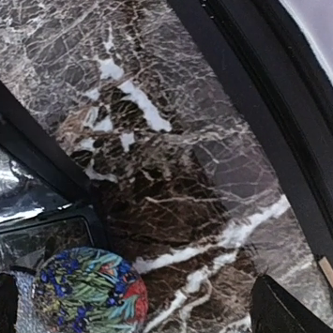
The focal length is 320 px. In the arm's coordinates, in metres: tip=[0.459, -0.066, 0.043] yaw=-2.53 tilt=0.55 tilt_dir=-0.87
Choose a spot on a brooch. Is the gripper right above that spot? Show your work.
Brooch: pixel (90, 296)
Spot straight below the gripper: (136, 280)
Error right in the picture ≈ -0.017 m
Error up in the picture ≈ -0.007 m
Picture right, in the arm's axes = (cos(yaw), sin(yaw)) = (cos(-2.53), sin(-2.53)) = (-0.819, -0.574)
Picture up, in the arm's axes = (-sin(yaw), cos(yaw)) = (0.574, -0.819)
Move = error right * picture right + error up * picture up = -0.017 * (-0.819, -0.574) + (-0.007) * (0.574, -0.819) = (0.010, 0.015) m
New position = tip + move = (0.459, -0.066) + (0.010, 0.015) = (0.469, -0.051) m
Length of the move = sqrt(0.010^2 + 0.015^2) = 0.018 m
Lined up (within 0.02 m)? 0.018 < 0.02, so yes
